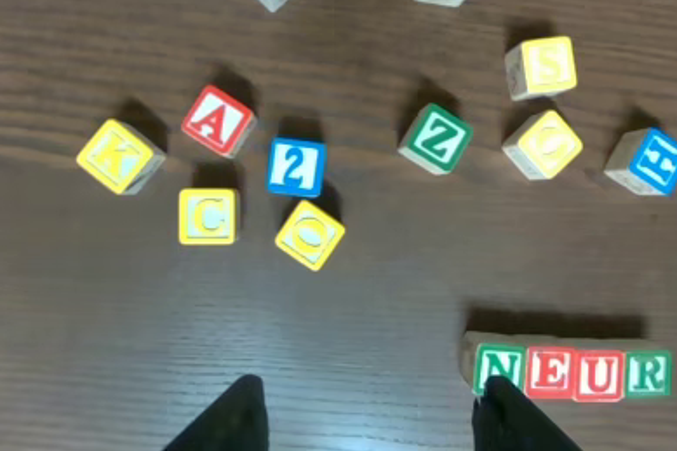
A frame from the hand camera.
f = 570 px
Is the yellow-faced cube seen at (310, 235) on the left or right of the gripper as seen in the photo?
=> left
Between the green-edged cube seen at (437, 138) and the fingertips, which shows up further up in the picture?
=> the green-edged cube seen at (437, 138)
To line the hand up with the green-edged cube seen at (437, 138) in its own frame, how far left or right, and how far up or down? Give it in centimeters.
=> right: 4.1cm, then down: 3.4cm
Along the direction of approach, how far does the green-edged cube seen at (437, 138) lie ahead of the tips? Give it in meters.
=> approx. 0.234m
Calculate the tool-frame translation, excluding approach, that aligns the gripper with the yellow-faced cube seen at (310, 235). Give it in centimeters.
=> left: 3.0cm, then down: 8.0cm
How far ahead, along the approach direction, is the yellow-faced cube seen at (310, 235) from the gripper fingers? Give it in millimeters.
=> approx. 204mm
